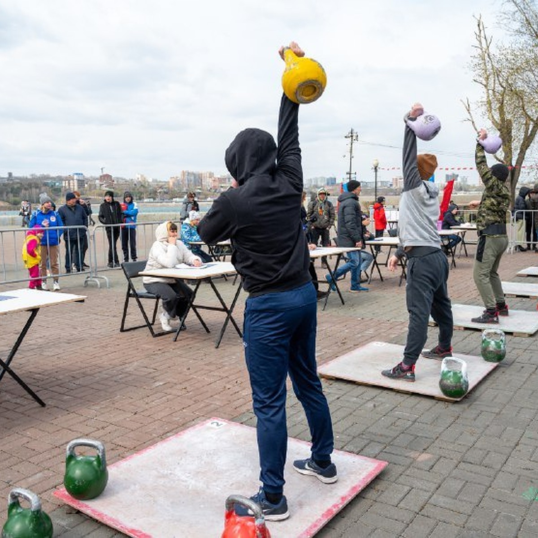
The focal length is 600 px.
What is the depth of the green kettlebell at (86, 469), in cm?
329.7
